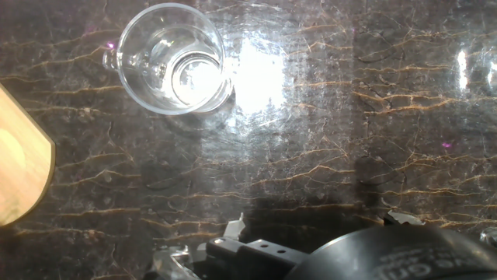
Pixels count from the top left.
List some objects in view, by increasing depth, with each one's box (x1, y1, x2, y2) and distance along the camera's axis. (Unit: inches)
1. wooden board: [0, 85, 55, 226], 16.5 in
2. clear glass mug: [103, 3, 232, 115], 16.6 in

